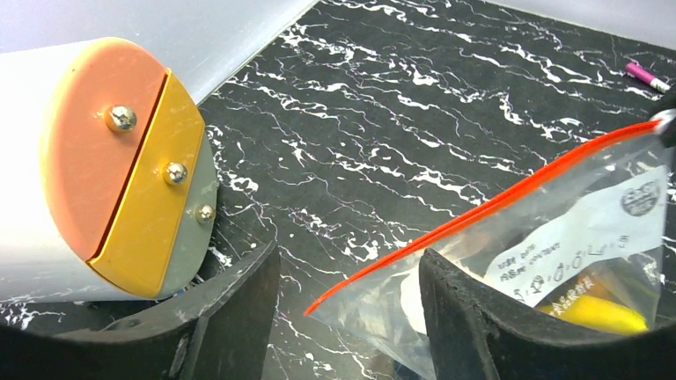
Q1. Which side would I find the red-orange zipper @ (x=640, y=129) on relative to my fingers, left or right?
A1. Easy: right.

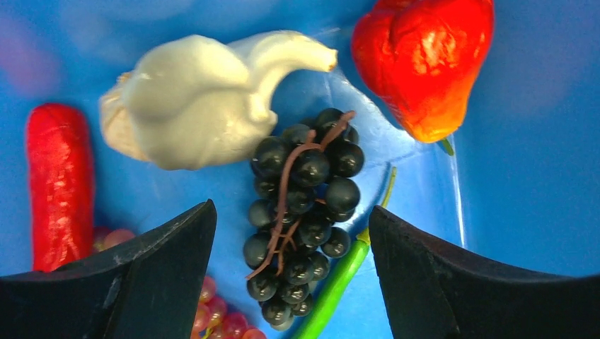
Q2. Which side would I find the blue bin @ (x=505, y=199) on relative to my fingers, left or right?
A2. Easy: right.

